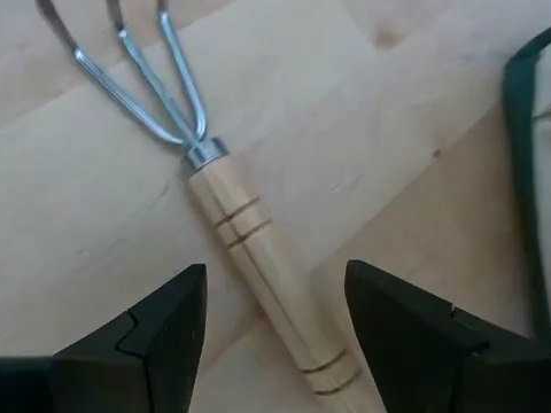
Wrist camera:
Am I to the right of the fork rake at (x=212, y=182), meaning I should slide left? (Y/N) Y
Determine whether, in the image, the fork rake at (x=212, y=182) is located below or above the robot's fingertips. In the image, the fork rake at (x=212, y=182) is above the robot's fingertips.
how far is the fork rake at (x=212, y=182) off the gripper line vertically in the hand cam It's 2.6 centimetres up.
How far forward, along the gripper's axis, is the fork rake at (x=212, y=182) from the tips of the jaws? Looks like 0.8 centimetres.
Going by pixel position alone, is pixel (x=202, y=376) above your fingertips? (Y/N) N.
